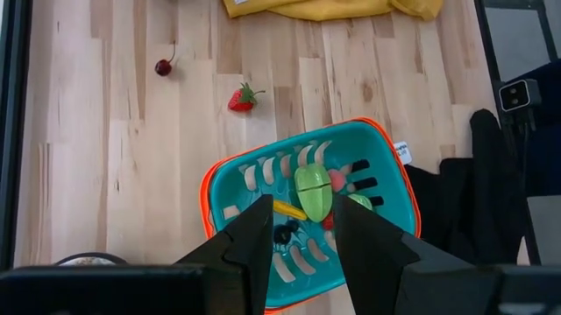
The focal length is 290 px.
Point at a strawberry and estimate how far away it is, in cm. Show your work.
Position in the image: (242, 101)
Edge pixels: (234, 92), (253, 105)
Apparent size = sqrt((253 - 234)^2 + (105 - 92)^2) = 23 px
True size ≈ 3.0 cm
Distance = focal length * true size / apparent size = 290 * 3.0 / 23 = 37.8 cm
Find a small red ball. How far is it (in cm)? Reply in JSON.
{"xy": [162, 68], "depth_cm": 38.3}
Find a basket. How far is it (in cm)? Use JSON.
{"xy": [254, 174], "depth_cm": 39.3}
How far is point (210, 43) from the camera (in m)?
0.420
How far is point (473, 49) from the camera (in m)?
0.521
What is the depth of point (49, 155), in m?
0.348
